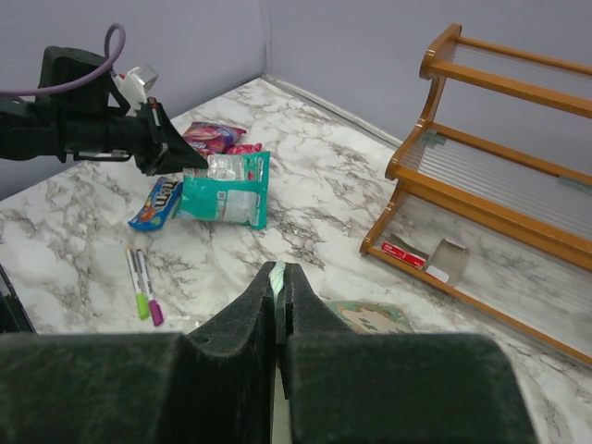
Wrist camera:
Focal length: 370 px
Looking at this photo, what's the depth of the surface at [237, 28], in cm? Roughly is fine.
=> 89 cm
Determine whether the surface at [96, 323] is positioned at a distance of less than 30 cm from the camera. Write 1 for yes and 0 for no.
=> 0
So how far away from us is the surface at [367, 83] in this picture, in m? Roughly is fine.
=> 0.78 m
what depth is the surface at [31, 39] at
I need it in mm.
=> 626 mm
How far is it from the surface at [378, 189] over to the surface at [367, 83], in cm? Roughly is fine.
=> 25 cm
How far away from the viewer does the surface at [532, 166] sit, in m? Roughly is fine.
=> 0.50 m
